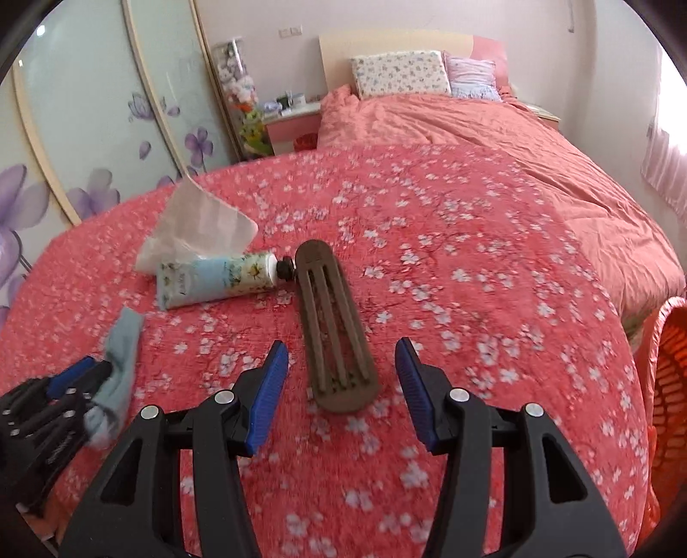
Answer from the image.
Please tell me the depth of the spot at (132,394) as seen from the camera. 4.9 inches
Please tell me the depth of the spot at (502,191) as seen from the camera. 8.4 inches
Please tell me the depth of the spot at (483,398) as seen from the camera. 4.2 inches
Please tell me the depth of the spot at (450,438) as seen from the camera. 2.4 inches
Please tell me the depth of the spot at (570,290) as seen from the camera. 5.3 inches
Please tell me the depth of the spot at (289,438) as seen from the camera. 4.2 inches
